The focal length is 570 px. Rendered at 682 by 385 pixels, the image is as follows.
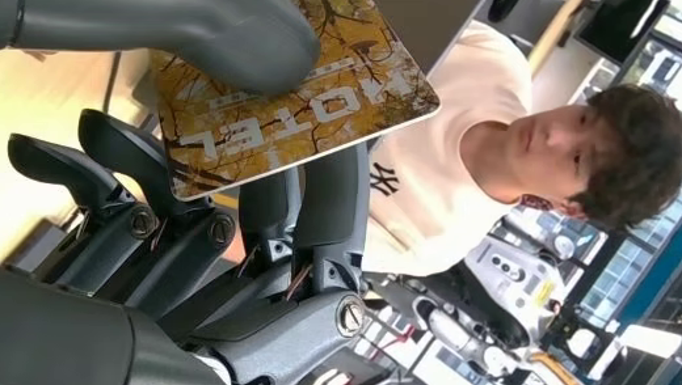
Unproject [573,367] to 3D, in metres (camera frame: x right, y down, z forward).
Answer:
(0.798, 0.605, 1.984)

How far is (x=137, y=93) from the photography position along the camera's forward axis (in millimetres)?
502

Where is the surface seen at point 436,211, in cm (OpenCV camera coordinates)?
(15.7, 3.2, 95.8)

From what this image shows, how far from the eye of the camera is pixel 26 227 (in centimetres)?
49.0

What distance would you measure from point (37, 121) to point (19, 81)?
4.3 centimetres

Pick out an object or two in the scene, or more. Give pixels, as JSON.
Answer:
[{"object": "room key card", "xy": [339, 105]}]

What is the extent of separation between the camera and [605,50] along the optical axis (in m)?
2.854

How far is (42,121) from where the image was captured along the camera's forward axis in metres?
0.439

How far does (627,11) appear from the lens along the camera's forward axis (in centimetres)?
287.0

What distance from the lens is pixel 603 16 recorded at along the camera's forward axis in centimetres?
289.9

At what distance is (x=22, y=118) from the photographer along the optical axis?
42.0cm

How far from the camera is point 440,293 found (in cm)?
207.0
